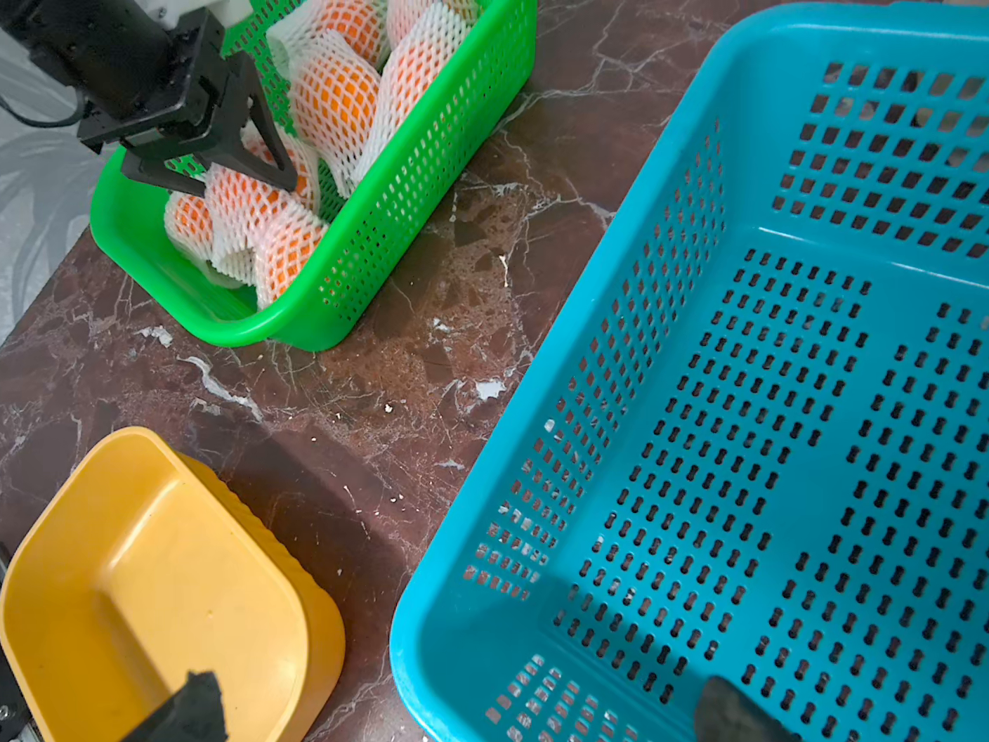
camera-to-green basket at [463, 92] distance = 324 mm
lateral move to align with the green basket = Right by 3 mm
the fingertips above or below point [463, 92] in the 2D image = Below
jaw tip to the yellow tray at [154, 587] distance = 366 mm
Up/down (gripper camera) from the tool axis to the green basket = Up
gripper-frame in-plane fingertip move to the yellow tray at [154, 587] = Left by 235 mm, down by 182 mm
